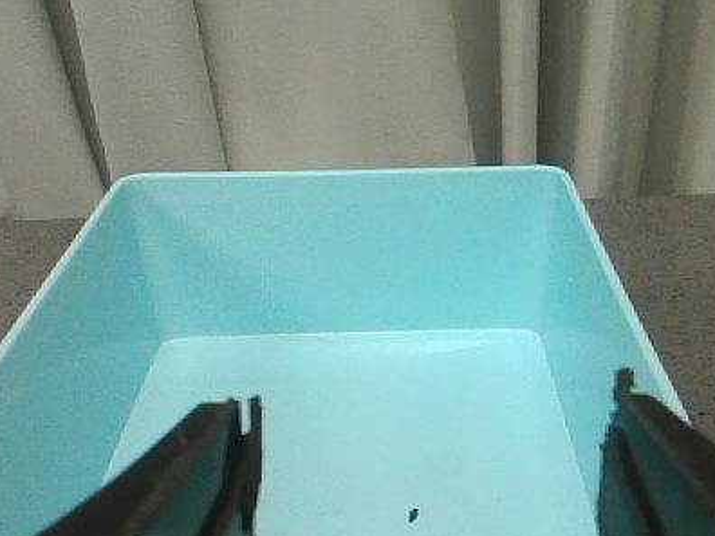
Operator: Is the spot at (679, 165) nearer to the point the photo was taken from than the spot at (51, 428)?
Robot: nope
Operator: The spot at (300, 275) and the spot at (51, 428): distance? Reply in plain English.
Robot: Estimated: 6.6 inches.
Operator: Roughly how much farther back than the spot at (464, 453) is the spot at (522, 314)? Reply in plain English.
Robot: Roughly 3.4 inches.
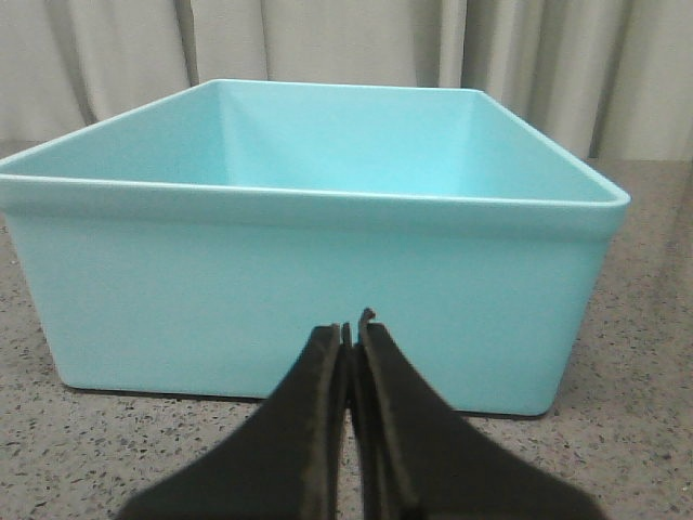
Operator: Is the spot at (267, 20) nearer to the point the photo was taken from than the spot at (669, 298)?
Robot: nope
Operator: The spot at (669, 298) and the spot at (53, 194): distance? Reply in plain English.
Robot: Estimated: 13.6 inches.
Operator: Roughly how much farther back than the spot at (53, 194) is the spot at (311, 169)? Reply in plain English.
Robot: Roughly 12.2 inches.
